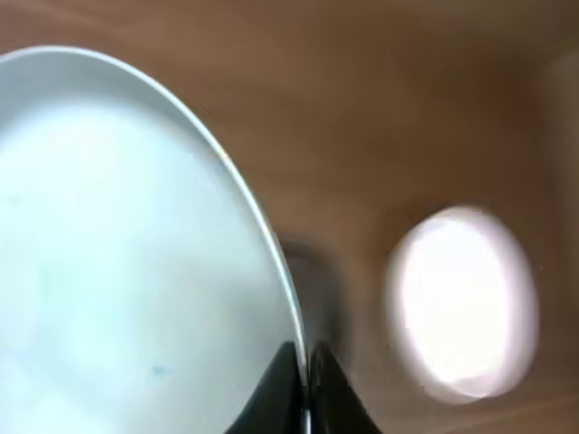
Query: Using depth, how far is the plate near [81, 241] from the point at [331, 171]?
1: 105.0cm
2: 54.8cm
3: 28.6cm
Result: 3
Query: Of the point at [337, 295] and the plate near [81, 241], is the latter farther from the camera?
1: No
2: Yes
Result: 1
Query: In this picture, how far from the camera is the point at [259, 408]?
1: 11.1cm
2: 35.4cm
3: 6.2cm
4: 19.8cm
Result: 3
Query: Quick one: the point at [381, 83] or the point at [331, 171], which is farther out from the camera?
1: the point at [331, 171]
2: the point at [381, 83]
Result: 2
